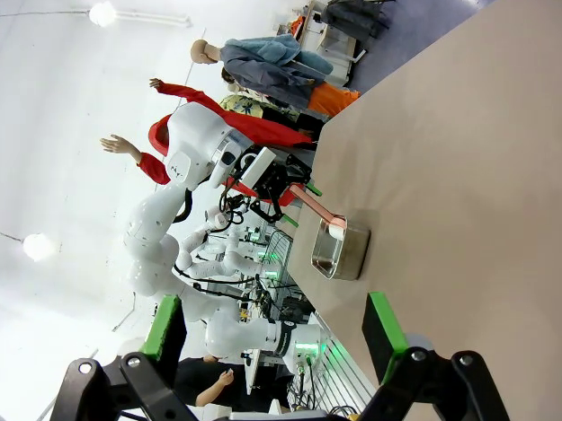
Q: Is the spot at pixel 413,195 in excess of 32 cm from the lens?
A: yes
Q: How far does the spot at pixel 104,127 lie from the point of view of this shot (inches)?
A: Close to 169.0 in.
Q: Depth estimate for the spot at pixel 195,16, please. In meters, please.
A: Close to 4.538 m.
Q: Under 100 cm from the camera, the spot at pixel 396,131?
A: yes
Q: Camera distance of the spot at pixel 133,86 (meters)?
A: I'd estimate 4.383 m.
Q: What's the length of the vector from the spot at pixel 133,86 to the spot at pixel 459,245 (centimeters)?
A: Just about 509.7 cm.
